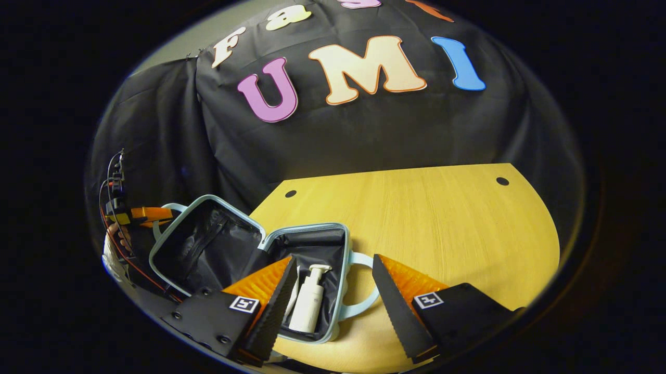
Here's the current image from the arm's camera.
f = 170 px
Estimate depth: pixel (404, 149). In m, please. 0.637 m.
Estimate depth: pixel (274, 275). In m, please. 0.112 m.
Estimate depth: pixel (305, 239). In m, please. 0.417 m.
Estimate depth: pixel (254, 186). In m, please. 1.045 m.
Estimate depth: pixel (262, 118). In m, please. 0.714 m.
